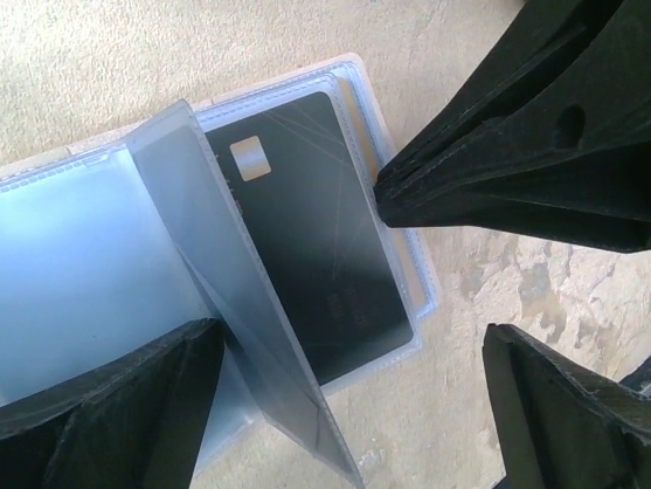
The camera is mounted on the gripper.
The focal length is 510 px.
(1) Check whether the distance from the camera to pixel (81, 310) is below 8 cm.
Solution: nope
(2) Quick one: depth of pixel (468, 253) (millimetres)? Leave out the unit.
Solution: 220
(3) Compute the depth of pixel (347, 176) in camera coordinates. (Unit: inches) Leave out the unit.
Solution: 6.1
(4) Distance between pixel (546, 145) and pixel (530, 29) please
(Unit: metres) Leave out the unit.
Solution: 0.026
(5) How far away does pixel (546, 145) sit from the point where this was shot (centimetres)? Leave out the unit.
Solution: 9.7
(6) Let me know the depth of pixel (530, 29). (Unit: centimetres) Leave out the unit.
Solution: 10.3
